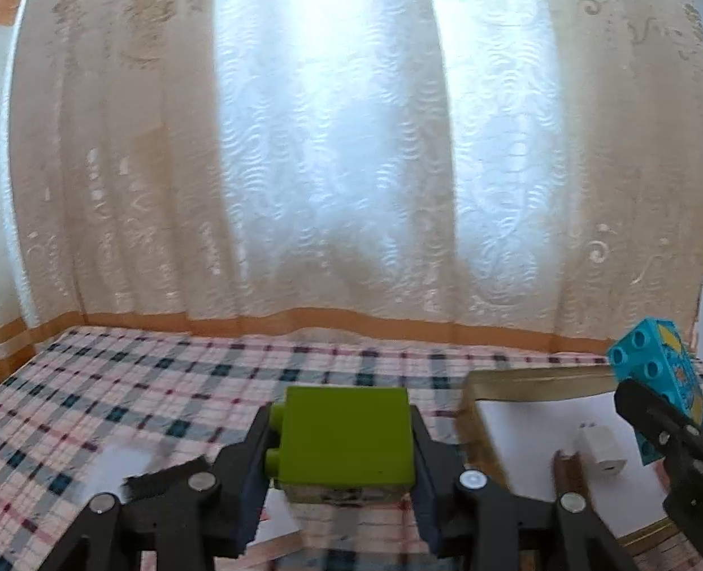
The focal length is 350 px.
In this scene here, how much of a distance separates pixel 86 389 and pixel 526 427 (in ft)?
1.61

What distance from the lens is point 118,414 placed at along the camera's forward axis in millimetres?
283

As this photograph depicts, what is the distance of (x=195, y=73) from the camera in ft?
1.05

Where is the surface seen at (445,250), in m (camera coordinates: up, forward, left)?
(0.042, 0.392, -0.108)

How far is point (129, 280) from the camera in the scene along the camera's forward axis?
1.451 ft

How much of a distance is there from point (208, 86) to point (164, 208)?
0.17m

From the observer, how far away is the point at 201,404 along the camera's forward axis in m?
0.32

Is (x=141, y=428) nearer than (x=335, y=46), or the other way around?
(x=141, y=428)

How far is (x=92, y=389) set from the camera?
1.039 ft

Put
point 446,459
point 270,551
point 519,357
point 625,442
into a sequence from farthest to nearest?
point 519,357
point 625,442
point 270,551
point 446,459

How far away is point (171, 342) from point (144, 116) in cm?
31.5

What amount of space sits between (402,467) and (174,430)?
0.910ft

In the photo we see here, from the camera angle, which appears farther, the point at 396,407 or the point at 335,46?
the point at 335,46

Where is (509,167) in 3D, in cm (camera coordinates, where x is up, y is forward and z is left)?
(13.8, 34.8, -17.8)

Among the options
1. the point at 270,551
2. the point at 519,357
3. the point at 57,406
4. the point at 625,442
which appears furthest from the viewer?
the point at 519,357

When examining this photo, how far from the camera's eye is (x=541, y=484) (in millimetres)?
212

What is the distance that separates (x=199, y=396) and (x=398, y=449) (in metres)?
0.31

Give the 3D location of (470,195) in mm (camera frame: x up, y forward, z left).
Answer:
(106, 375, -137)

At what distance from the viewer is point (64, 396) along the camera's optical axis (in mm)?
295

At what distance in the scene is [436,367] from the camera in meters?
0.40

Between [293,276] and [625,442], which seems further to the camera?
[293,276]

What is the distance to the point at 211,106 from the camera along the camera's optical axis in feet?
1.10

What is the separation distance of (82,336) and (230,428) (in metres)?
0.38
